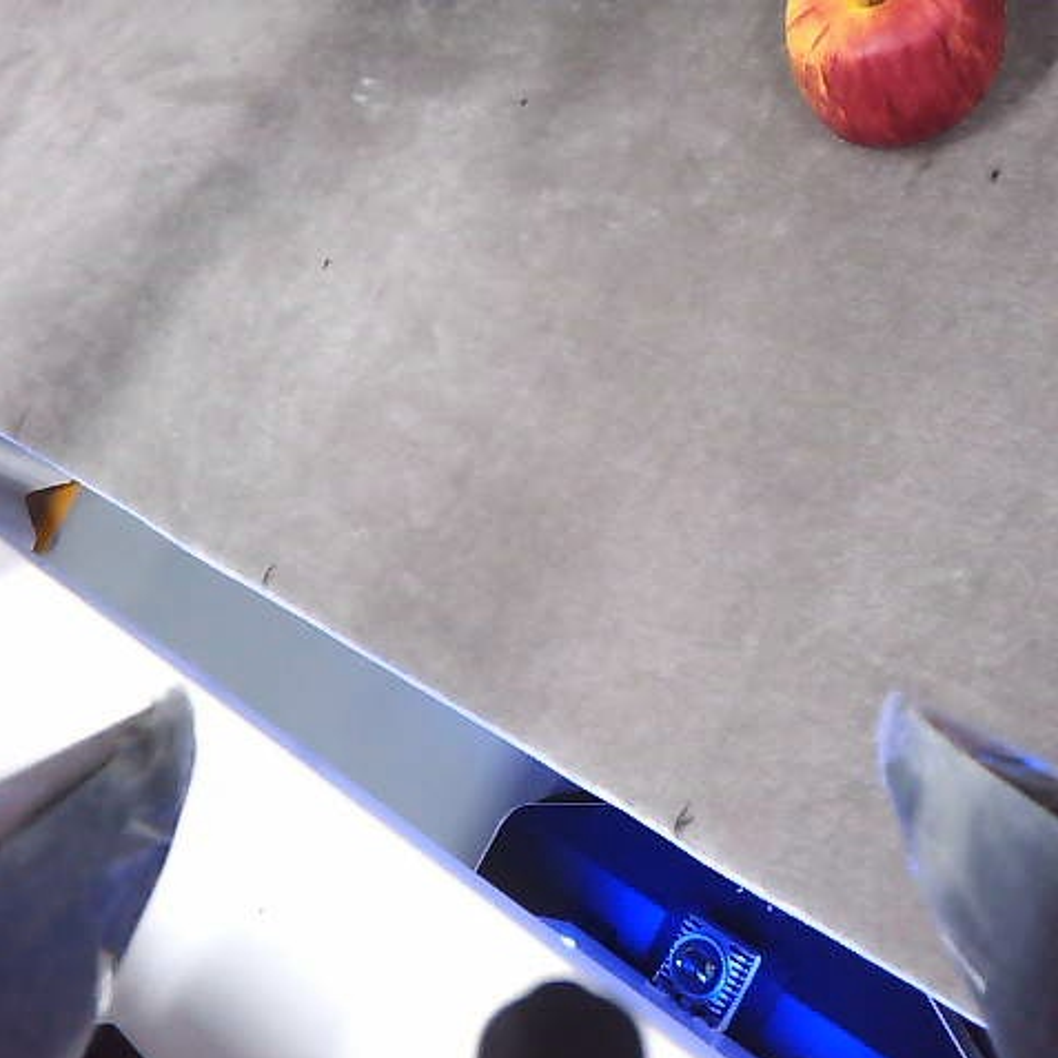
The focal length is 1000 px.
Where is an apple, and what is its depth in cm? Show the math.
Location: (892, 65)
Endpoints: (792, 74), (997, 74)
Size in pixels = 997 - 792 = 205 px
Real size ≈ 6.7 cm
Distance from the camera = focal length · real size / size in pixels = 1000 · 6.7 / 205 = 32.7 cm
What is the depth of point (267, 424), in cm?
47.6
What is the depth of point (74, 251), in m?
0.592
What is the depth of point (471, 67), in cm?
48.8
